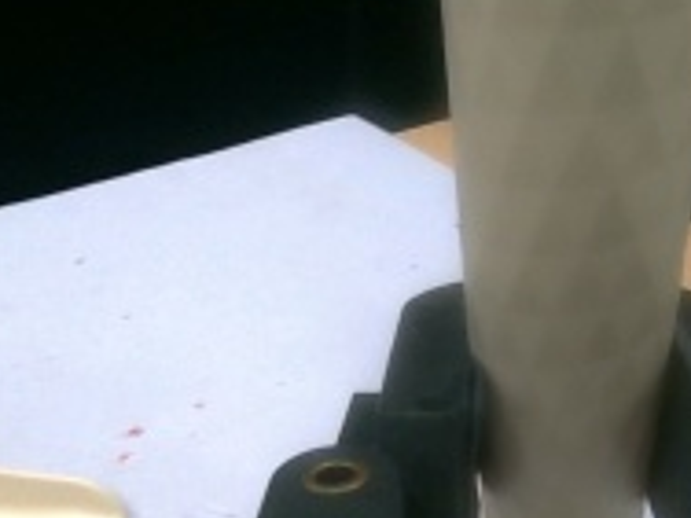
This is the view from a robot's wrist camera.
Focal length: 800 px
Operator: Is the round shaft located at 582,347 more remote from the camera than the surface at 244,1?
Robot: No
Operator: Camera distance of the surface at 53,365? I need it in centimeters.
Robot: 32.5 cm
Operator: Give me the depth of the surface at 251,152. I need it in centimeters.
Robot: 49.1 cm
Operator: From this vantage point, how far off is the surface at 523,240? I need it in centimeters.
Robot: 7.5 cm
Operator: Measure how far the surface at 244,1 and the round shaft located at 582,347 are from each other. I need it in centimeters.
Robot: 105.7 cm
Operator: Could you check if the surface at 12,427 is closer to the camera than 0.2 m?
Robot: No
